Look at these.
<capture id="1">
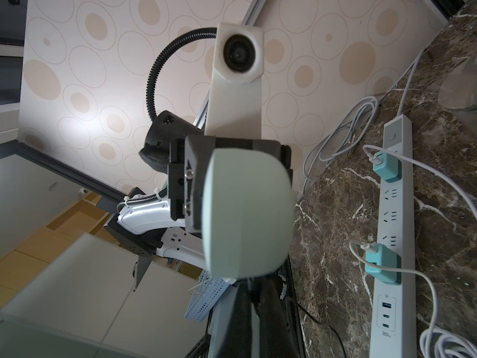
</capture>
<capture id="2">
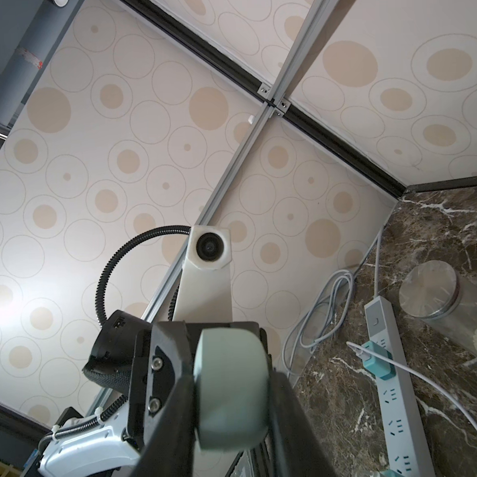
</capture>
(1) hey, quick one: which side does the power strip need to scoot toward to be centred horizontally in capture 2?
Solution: left
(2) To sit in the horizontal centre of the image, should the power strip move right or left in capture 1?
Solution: left
